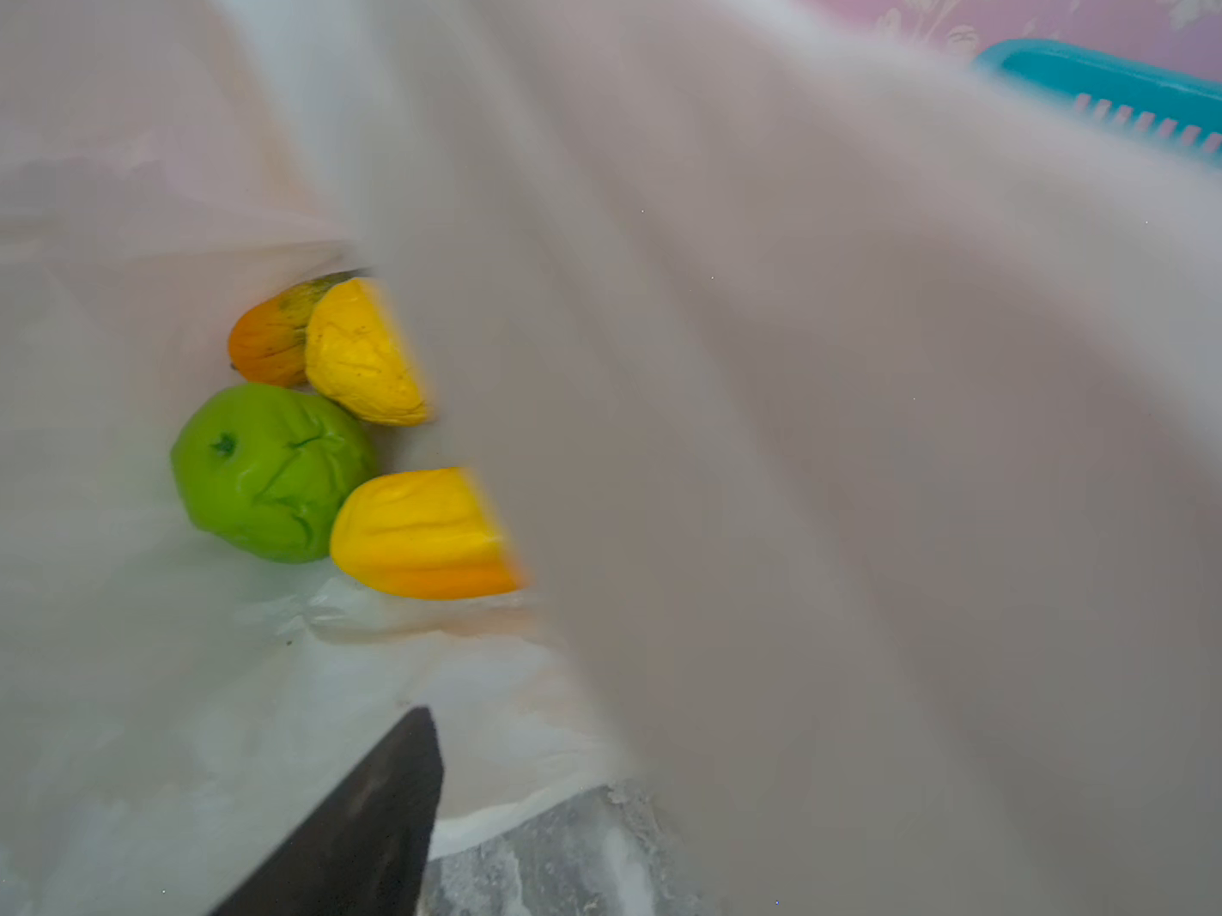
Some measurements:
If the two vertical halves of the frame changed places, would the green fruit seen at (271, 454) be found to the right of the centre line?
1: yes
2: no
1
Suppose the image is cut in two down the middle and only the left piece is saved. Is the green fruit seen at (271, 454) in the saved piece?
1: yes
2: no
1
